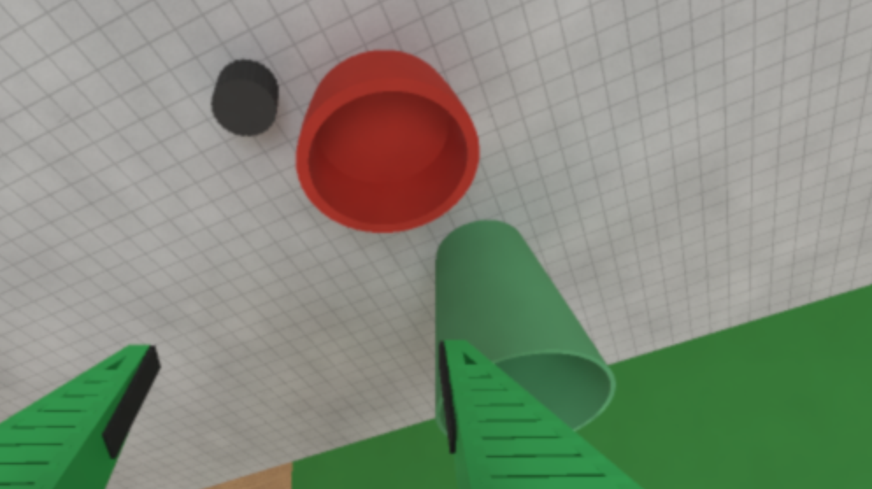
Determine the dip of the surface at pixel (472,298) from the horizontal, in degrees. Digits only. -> 81
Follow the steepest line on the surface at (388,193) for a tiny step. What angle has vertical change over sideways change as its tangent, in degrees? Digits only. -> 82
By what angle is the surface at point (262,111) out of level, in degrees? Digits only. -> 0
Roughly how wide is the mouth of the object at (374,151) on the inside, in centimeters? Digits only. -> 5
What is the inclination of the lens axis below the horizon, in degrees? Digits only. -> 46
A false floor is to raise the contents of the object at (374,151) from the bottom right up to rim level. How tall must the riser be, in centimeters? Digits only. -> 2
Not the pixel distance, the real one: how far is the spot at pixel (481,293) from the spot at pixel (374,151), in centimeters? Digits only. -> 7
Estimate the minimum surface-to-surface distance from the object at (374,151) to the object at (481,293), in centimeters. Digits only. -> 3
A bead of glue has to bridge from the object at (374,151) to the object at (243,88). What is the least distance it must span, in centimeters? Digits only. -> 1
